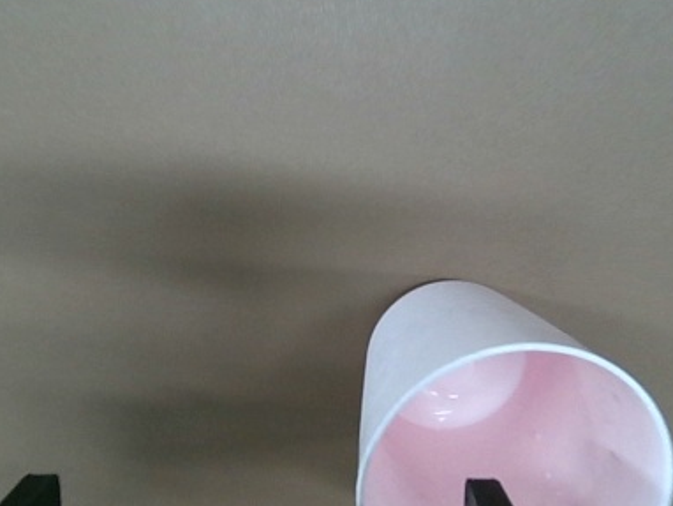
- Relative to where the hand is now, is the pink cup at (481, 390) left or right? Tell me briefly.
- Pretty sure it's right.
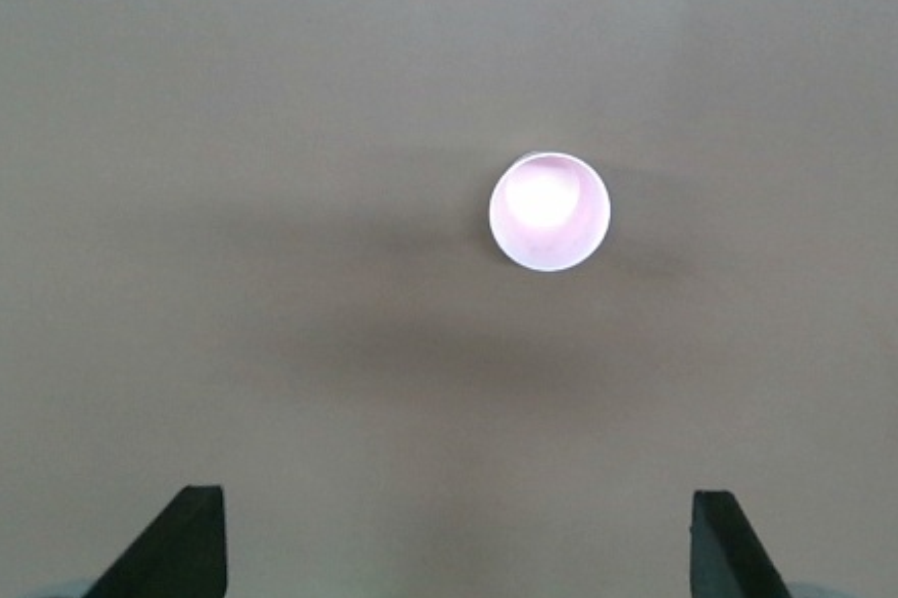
- Relative to where the hand is now, is the pink cup at (550, 209) left or right? Tell me briefly.
- Pretty sure it's right.
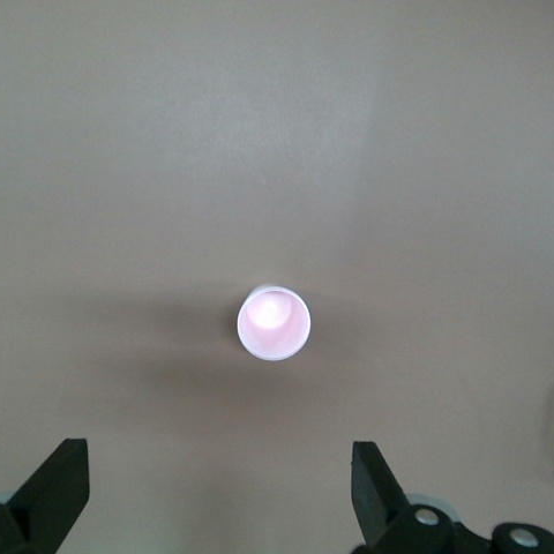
- Relative to where the hand is now, is the pink cup at (274, 320) left or right? Tell me briefly.
- Pretty sure it's right.
